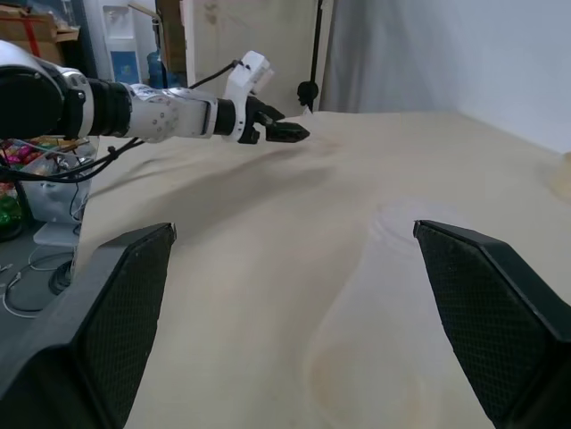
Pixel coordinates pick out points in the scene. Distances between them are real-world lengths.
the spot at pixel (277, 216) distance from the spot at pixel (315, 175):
0.126 m
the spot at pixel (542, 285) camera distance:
0.065 m
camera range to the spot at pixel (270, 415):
0.220 m
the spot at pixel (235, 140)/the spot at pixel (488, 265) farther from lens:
the spot at pixel (235, 140)
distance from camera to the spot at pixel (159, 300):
0.088 m
